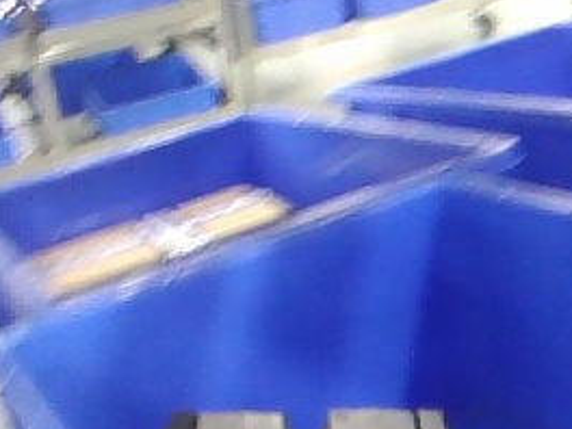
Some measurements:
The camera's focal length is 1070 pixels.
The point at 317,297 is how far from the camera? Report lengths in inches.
26.5 in or so.
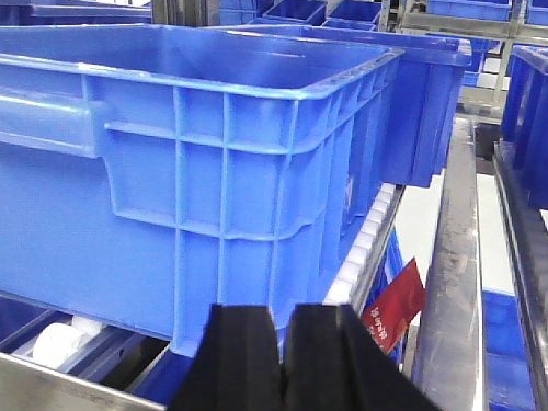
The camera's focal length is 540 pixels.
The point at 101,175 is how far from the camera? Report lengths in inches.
12.0 in or so.
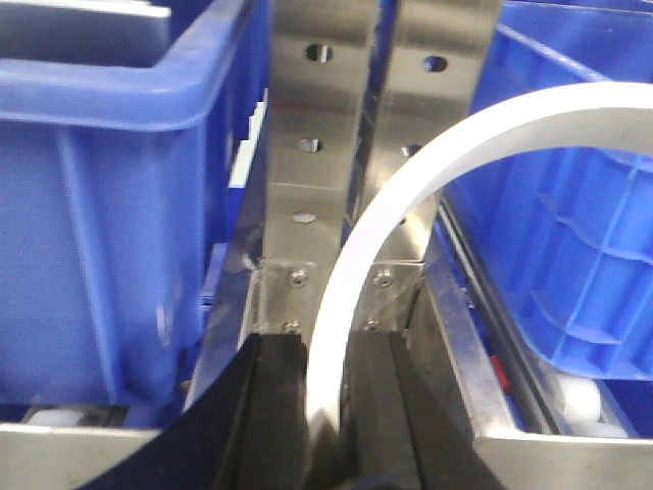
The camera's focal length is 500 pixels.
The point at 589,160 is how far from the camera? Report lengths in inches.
11.1 in or so.
